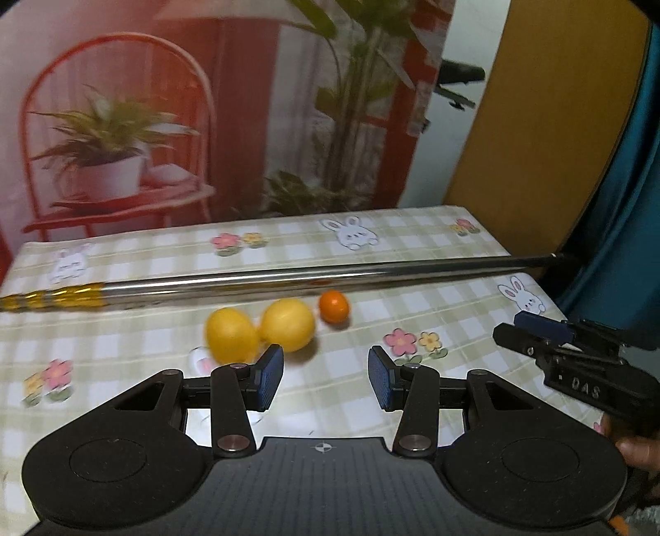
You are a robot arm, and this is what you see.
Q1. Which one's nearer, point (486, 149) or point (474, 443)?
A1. point (474, 443)

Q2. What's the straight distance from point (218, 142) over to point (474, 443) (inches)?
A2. 23.2 inches

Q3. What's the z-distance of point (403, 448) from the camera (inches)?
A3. 2.3 inches

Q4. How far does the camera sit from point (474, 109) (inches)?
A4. 30.7 inches

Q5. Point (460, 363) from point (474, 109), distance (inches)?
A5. 32.9 inches

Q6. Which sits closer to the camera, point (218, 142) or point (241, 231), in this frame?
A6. point (241, 231)

